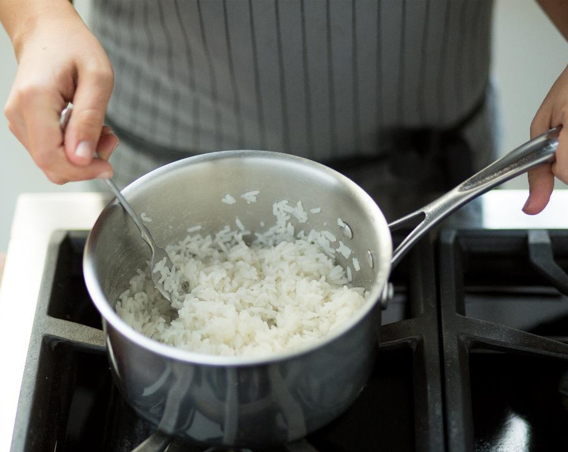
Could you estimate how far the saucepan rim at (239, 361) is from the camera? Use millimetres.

591 millimetres.

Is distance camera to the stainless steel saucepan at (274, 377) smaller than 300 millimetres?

No.

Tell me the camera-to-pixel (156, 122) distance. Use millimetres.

890 millimetres.

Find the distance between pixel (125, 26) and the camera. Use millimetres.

848 millimetres.

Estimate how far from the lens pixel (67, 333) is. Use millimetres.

701 millimetres.

